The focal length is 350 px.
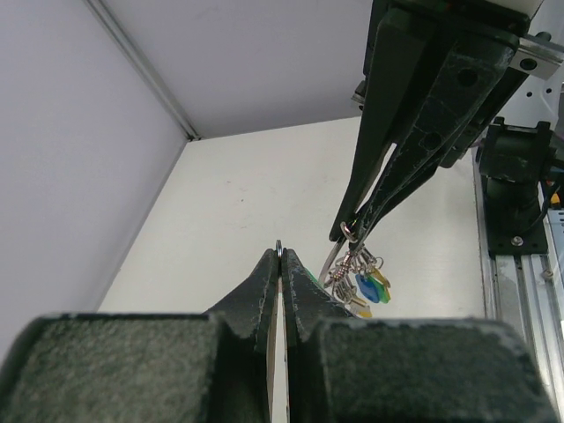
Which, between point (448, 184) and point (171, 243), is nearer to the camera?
point (448, 184)

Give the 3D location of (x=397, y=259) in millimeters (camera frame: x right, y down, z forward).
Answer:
(178, 68, 530)

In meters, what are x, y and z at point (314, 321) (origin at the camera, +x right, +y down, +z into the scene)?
(0.007, 0.023, 0.075)

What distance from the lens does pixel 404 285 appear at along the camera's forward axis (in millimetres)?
503

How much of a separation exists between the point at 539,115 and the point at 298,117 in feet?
1.853

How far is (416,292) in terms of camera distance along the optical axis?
49.0cm

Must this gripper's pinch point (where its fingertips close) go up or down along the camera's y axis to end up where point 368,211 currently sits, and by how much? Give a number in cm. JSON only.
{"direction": "up", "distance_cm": 2.0}

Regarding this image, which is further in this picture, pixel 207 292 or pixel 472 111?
pixel 207 292

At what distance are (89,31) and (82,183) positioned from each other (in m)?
0.337

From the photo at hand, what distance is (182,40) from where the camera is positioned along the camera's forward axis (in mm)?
782

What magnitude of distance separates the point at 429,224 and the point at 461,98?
17.16 inches

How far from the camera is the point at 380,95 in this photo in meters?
0.161

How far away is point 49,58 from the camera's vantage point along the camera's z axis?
26.33 inches

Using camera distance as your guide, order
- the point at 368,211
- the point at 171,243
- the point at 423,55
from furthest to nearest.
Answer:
the point at 171,243
the point at 368,211
the point at 423,55

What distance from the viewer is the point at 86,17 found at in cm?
74.1

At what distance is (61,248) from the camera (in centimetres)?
67.6

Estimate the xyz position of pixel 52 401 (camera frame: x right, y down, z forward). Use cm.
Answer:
(-2.0, 1.6, 3.0)

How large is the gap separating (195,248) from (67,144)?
0.333 meters

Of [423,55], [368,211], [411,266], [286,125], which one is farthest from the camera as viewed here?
[286,125]

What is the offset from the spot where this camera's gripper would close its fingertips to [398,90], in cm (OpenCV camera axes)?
(5.2, -7.4, 0.5)

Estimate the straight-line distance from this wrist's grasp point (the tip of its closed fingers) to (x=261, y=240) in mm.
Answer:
510

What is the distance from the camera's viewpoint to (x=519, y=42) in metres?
0.131

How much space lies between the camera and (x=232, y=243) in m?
0.679

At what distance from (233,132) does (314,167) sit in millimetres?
364

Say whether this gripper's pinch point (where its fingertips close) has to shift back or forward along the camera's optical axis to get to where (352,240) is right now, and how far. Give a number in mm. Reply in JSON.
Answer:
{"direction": "forward", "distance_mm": 49}

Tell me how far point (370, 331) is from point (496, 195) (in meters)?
0.552
